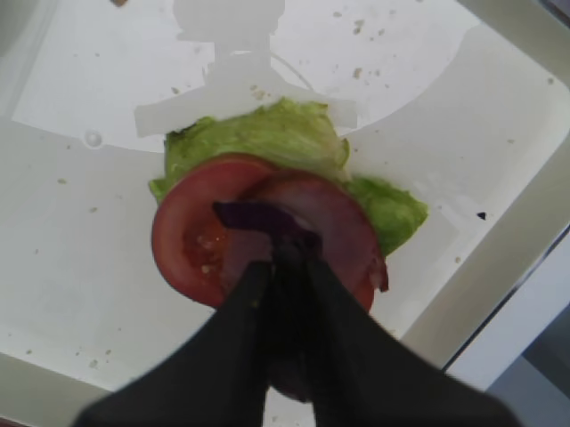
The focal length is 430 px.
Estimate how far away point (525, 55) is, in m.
0.174
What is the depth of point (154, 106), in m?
0.168
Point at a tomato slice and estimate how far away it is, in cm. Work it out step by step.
Location: (189, 235)
Edges: (176, 289), (231, 154)
Apparent span = √((231 - 176)² + (289 - 154)²) = 146 px
Physical span ≈ 5.7 cm
Depth = focal length · physical span / apparent span = 430 · 5.7 / 146 = 16.8 cm
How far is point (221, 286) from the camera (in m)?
0.162
